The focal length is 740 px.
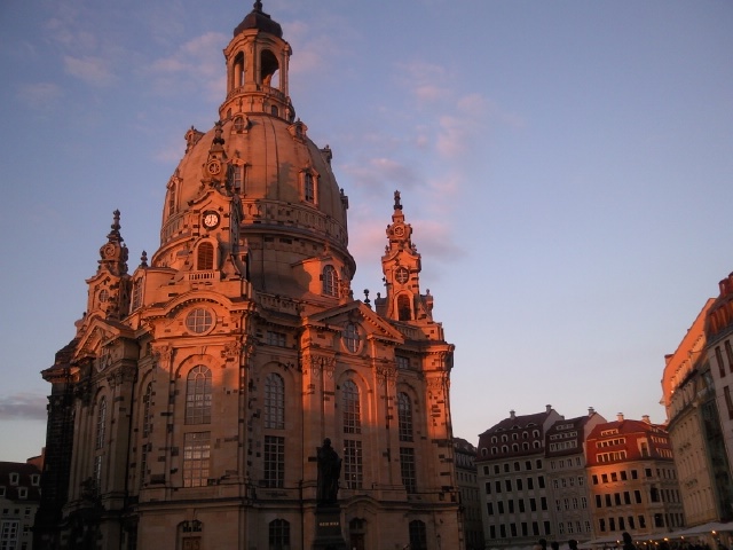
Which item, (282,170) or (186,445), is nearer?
(186,445)

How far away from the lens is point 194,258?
178 feet

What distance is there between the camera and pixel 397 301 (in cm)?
6831

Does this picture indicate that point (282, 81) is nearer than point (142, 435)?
No

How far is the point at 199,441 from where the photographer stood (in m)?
49.2

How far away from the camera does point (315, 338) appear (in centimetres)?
5531

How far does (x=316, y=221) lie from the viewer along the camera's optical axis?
67.0 meters

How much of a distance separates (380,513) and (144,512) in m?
16.9

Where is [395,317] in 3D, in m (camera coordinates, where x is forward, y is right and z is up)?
(67.50, 2.67, -3.93)

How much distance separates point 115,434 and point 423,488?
80.4 ft

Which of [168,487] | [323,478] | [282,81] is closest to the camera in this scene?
[323,478]

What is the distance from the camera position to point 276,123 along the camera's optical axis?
72.1m

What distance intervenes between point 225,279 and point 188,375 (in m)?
7.23

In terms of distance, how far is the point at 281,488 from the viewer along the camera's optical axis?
51.2m

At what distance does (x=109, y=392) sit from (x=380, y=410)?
20901mm

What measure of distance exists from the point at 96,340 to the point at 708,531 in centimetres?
4627

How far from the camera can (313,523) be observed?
50281 millimetres

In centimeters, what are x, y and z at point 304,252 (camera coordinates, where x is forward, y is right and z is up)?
(6462, -546, 195)

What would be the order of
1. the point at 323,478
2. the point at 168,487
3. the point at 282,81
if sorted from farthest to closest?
the point at 282,81 → the point at 168,487 → the point at 323,478

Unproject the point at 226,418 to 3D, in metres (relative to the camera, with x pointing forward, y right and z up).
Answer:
(49.03, -9.32, -9.55)

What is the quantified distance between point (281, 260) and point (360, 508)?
21.7m

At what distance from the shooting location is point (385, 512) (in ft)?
178

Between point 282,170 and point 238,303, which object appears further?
point 282,170
